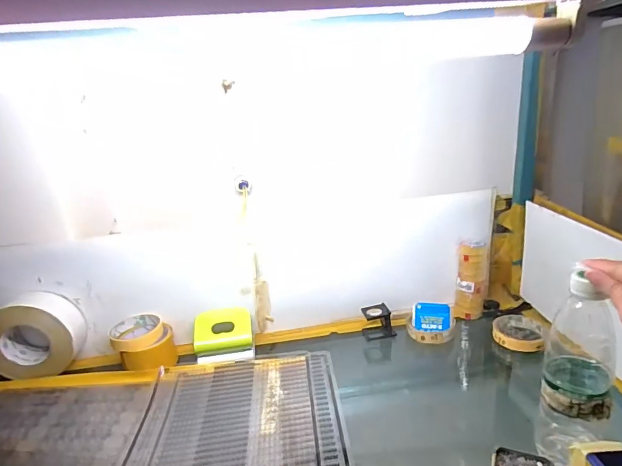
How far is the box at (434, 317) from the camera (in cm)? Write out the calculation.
Opposite edges: (411, 318), (452, 318)
Physical size ≈ 7.2 cm
Size in pixels = 452 − 411 = 41 px
Focal length ≈ 400 px
Distance = focal length × physical size / size in pixels = 400 × 7.2 / 41 = 70.2 cm
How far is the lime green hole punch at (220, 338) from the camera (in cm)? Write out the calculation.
Opposite edges: (192, 336), (253, 336)
Physical size ≈ 10.6 cm
Size in pixels = 253 − 192 = 61 px
Distance = focal length × physical size / size in pixels = 400 × 10.6 / 61 = 69.5 cm
